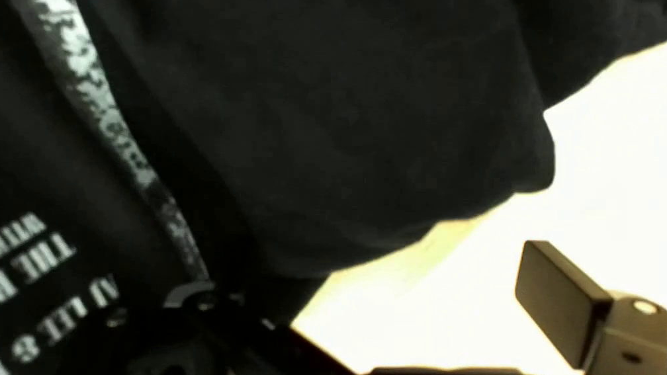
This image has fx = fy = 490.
Tell me which of the point at (393, 374) and the point at (212, 211) sits nearer to the lens.
(A) the point at (393, 374) (B) the point at (212, 211)
(A) the point at (393, 374)
What's farther from the viewpoint: the point at (563, 223) or the point at (266, 370)?
(A) the point at (266, 370) (B) the point at (563, 223)
(B) the point at (563, 223)
Need depth of the point at (211, 196) from the camera.
(A) 0.144 m (B) 0.076 m
(A) 0.144 m
At what distance from the camera does the point at (294, 180) appear?
(A) 0.354 m (B) 0.140 m (C) 0.562 m (D) 0.223 m
(B) 0.140 m
How far does the point at (388, 353) lie from the point of view of this shot?
(A) 0.224 m (B) 0.106 m
(A) 0.224 m
